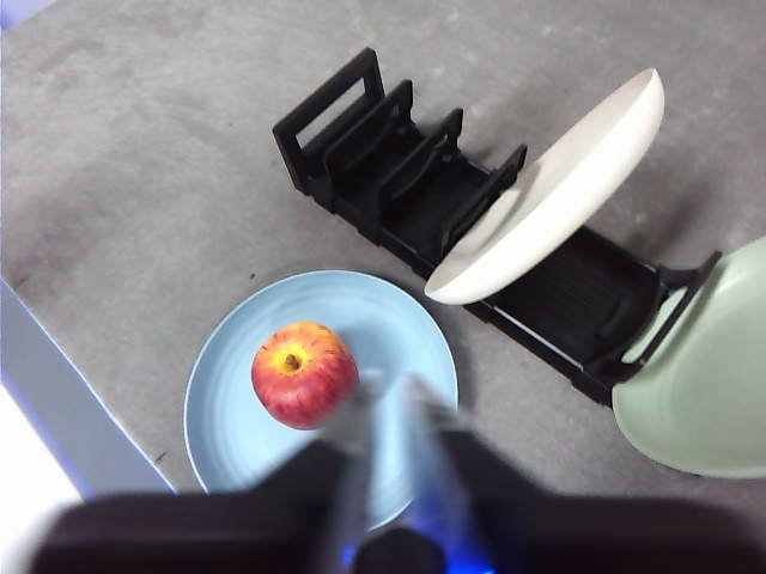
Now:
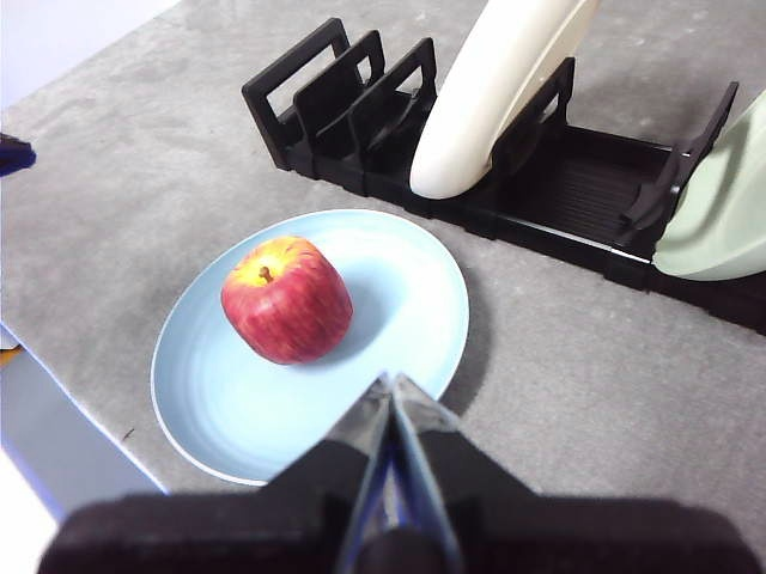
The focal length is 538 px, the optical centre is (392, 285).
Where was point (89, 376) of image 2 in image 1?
[122, 392]
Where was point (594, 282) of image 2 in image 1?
[562, 386]
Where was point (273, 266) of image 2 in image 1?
[299, 355]
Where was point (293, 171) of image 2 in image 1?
[311, 197]
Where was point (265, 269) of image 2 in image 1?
[291, 357]
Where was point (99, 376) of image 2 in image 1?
[131, 393]
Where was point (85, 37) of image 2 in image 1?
out of view
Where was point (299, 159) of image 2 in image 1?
[318, 190]
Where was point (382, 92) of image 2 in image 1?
[410, 164]
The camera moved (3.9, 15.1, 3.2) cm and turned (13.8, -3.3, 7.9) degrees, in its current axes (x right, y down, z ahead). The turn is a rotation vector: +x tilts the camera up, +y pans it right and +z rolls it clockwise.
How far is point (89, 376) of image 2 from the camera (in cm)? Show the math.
In image 1: (122, 392)
Lens distortion: small
Without the rotation = (122, 392) rotated by (-13.8, 3.3, -7.9) degrees = (165, 569)
Parallax in y = 569 - 376 = 193 px
Pixels from centre = 569 - 285 = 284 px
Depth = (focal length × move down - pixels from centre × move ahead) / parallax = (538 × 15.1 - 284 × 3.2) / 193 = (8123.8 - 908.8) / 193 = 7215 / 193 = 37.4 cm
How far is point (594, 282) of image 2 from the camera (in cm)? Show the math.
In image 1: (562, 386)
Lens distortion: small
Without the rotation = (562, 386) rotated by (-13.8, 3.3, -7.9) degrees = (634, 503)
Parallax in y = 503 - 282 = 221 px
Pixels from centre = 503 - 285 = 218 px
Depth = (focal length × move down - pixels from centre × move ahead) / parallax = (538 × 15.1 - 218 × 3.2) / 221 = (8123.8 - 697.6) / 221 = 7426.2 / 221 = 33.6 cm
